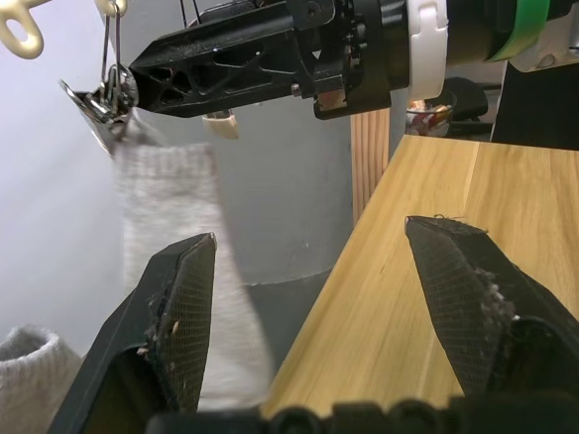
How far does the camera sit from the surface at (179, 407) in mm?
about 70 millimetres
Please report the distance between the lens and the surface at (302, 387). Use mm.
about 265 millimetres
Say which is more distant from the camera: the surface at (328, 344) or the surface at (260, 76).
the surface at (328, 344)
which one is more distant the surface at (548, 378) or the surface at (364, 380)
the surface at (364, 380)
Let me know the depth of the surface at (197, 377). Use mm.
about 82 millimetres
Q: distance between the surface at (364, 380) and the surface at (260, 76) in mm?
about 215 millimetres
